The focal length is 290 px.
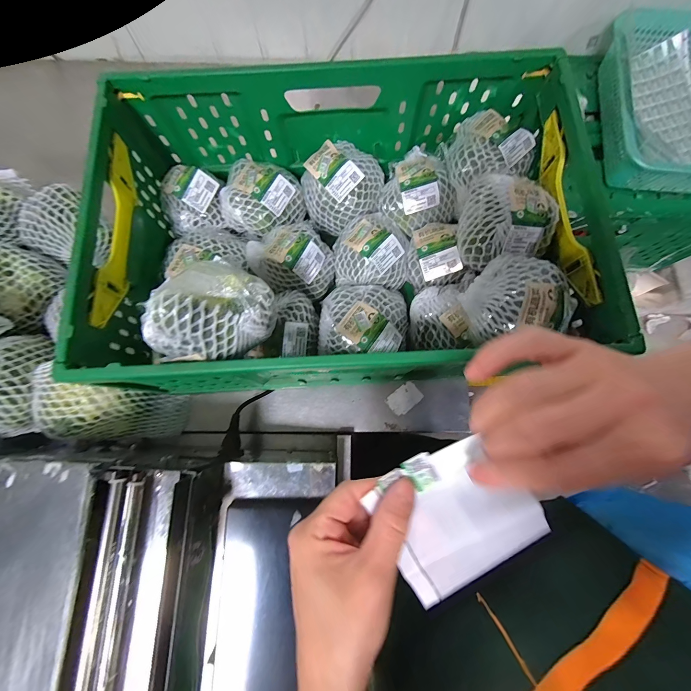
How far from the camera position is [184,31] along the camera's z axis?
624mm

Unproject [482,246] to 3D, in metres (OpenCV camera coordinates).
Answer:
(0.175, -0.126, 0.375)

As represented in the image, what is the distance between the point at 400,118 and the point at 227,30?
0.50 m

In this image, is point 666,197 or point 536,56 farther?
point 666,197

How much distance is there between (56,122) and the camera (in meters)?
0.70

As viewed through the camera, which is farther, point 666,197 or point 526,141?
point 666,197

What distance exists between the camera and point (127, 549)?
31.5 centimetres

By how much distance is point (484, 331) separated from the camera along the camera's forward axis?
333 millimetres

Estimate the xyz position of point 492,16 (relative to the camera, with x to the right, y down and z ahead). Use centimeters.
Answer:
(29.0, -64.7, 58.0)

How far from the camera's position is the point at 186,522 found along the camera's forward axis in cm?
32.1

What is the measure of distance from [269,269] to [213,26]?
1.996ft

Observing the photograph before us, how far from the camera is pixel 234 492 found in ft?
1.25

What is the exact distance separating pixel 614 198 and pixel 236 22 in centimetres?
82.6

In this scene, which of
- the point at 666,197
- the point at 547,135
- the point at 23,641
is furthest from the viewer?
the point at 666,197

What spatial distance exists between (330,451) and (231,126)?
527 millimetres

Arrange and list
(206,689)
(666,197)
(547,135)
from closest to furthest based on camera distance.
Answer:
(206,689) < (547,135) < (666,197)

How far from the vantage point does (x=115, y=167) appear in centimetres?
38.0

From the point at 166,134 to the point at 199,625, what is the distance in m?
0.66

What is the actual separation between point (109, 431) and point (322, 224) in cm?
46.1

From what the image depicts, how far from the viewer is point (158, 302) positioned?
25.7 centimetres

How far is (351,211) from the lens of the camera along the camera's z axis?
0.46m

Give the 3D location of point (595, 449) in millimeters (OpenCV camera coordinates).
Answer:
(107, 45, 127)

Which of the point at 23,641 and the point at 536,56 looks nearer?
the point at 23,641
